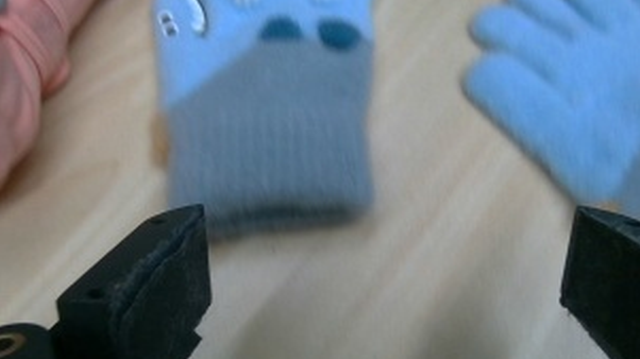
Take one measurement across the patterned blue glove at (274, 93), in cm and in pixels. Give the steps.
Real size ≈ 6.9 cm
Edge pixels: (158, 93), (371, 93)
Size in the image = 371 - 158 = 213 px
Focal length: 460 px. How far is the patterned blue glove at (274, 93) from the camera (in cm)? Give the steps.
Depth = focal length · real size / size in the image = 460 · 6.9 / 213 = 14.9 cm
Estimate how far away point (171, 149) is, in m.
0.131
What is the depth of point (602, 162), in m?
0.143
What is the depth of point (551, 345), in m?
0.120
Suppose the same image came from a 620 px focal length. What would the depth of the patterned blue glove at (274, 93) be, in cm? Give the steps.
Depth = focal length · real size / size in the image = 620 · 6.9 / 213 = 20.1 cm
